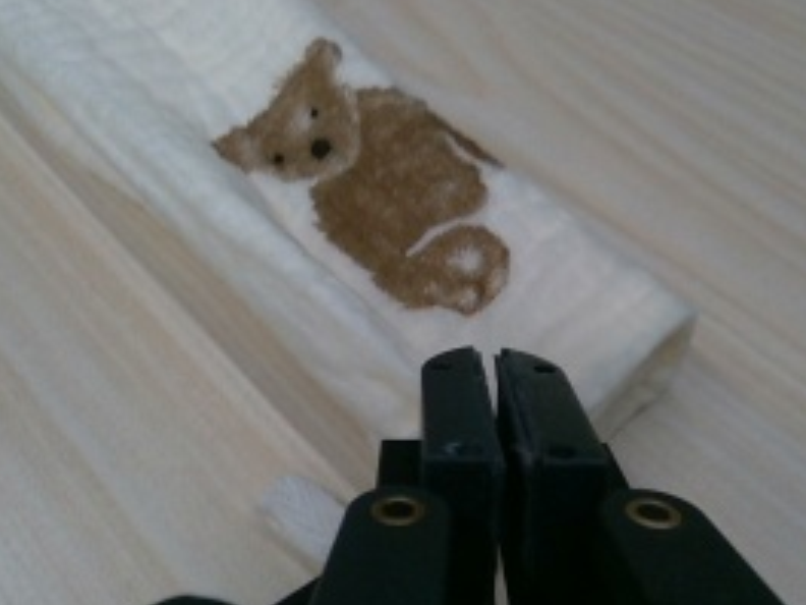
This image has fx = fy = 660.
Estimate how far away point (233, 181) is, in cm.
14.2
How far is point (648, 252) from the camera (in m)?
0.154
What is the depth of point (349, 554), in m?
0.064
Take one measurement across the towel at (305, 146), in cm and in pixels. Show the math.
Physical size: about 5.9 cm
Edge pixels: (216, 269), (368, 62)
Apparent size = sqrt((368 - 216)^2 + (269 - 62)^2) = 257 px
